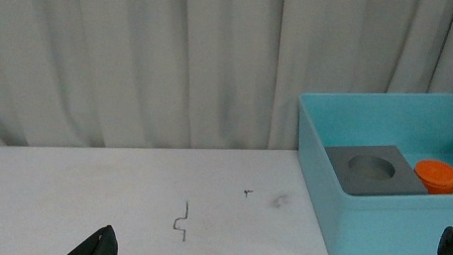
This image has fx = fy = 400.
<question>Robot: what's my move to the box near <389, 230> in my own frame, on all axes? In mm, please. No need to be exact. Positive means right and up and forward.</question>
<answer>(+142, -192, +214)</answer>
